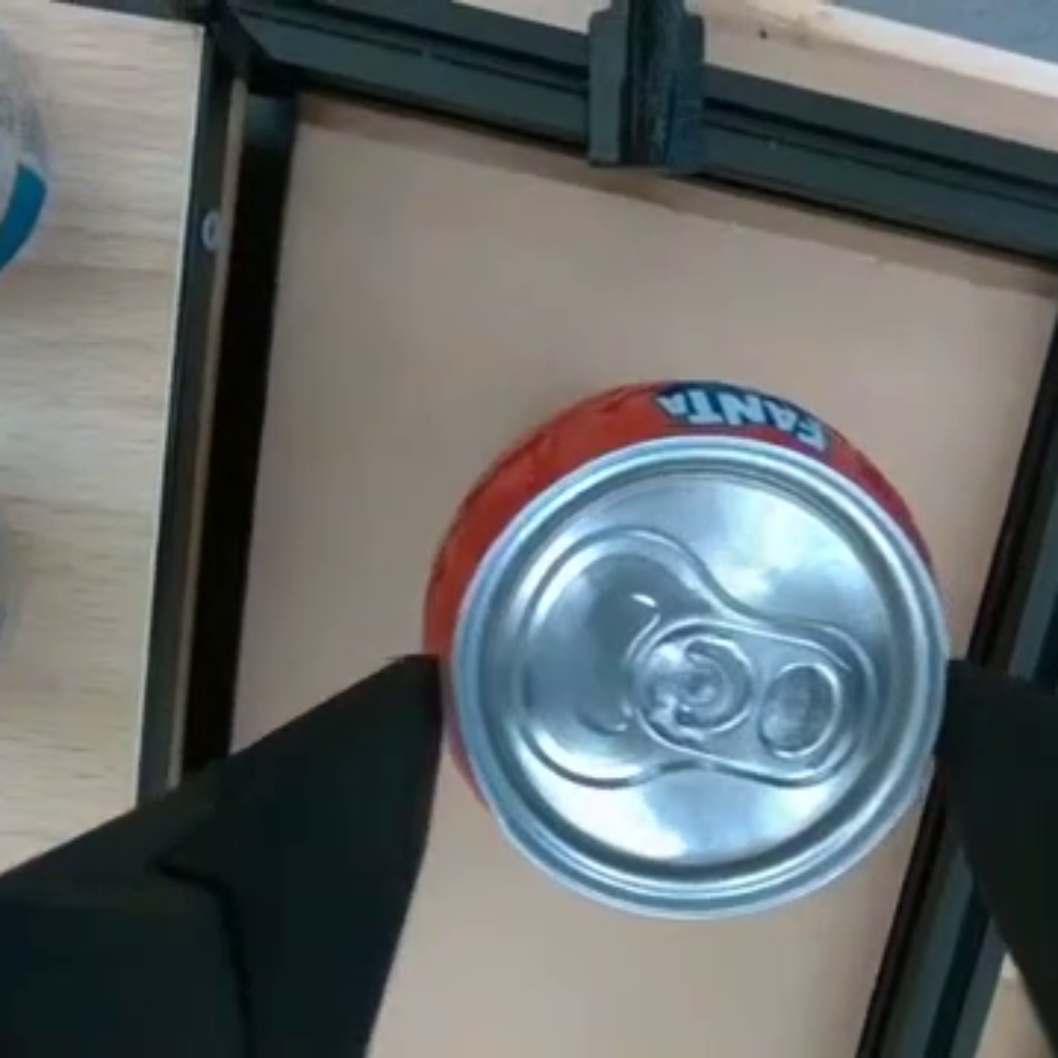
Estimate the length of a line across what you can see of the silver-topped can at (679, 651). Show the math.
Actual size ≈ 5.4 cm
Edge pixels: (451, 720), (930, 576)
Size in pixels = √((930 - 451)² + (720 - 576)²) = 500 px
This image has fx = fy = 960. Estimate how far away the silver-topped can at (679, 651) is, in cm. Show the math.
Depth = focal length × actual size / size in pixels = 960 × 5.4 / 500 = 10.4 cm
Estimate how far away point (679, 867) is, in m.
0.105
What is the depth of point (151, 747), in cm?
18.7
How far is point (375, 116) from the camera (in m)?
0.202
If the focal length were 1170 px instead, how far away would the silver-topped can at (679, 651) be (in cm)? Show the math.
Depth = focal length × actual size / size in pixels = 1170 × 5.4 / 500 = 12.6 cm
